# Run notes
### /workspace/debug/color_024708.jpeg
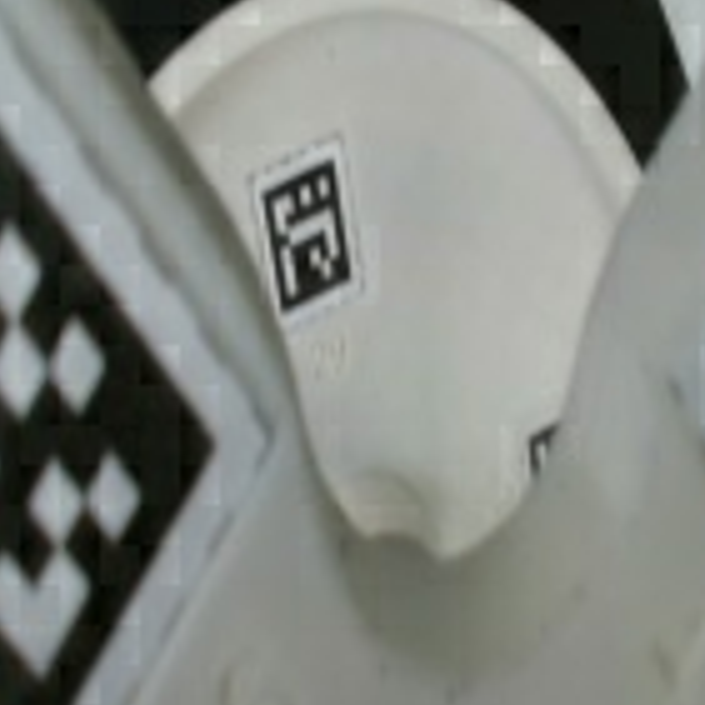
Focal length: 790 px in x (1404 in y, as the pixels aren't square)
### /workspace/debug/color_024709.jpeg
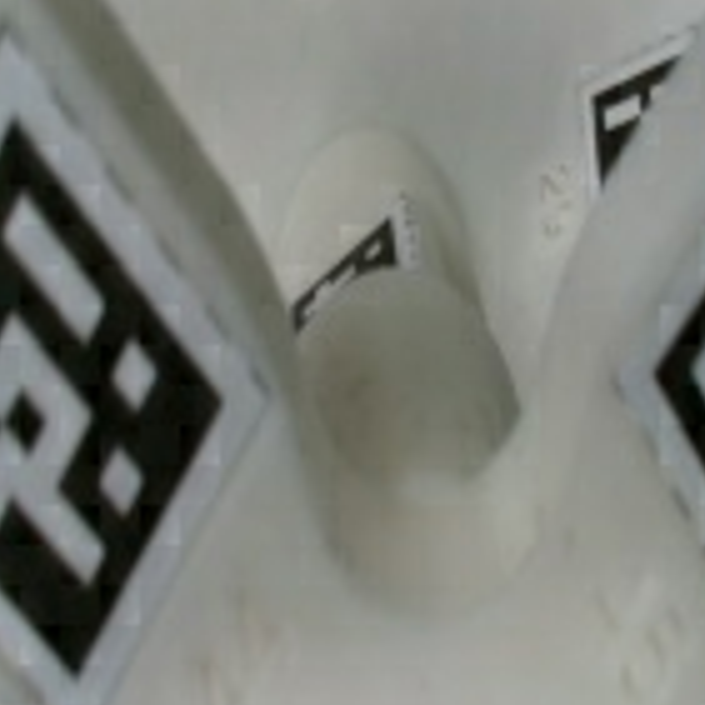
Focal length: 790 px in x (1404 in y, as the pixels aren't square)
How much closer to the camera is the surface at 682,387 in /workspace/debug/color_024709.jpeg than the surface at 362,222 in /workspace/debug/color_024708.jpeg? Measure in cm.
15.2

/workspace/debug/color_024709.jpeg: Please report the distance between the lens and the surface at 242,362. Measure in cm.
5.7

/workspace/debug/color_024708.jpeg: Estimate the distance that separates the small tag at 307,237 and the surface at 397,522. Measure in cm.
5.4

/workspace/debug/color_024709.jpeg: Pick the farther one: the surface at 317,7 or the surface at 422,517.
surface at 317,7

